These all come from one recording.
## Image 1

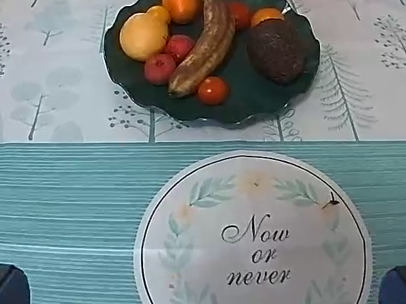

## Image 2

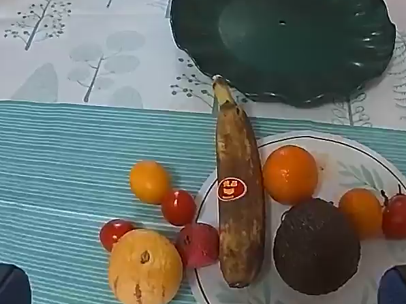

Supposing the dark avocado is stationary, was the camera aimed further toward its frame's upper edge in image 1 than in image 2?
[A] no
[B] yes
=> A
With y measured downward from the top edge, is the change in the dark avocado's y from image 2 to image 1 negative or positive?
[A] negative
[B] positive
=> A
